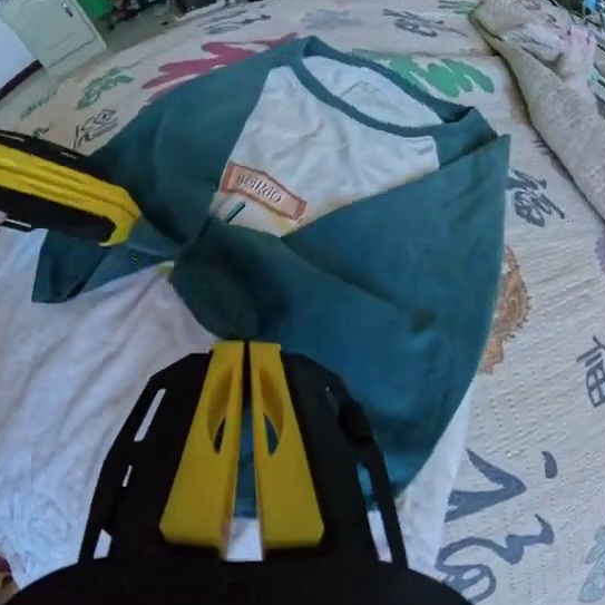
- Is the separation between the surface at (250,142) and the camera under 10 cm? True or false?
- False.
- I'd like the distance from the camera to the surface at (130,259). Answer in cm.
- 19.6 cm.
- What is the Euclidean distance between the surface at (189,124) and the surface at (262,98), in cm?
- 7.5 cm.
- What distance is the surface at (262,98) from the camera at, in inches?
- 10.2 in.
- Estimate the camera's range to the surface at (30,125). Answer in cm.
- 32.4 cm.
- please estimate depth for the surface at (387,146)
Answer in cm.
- 23.2 cm.
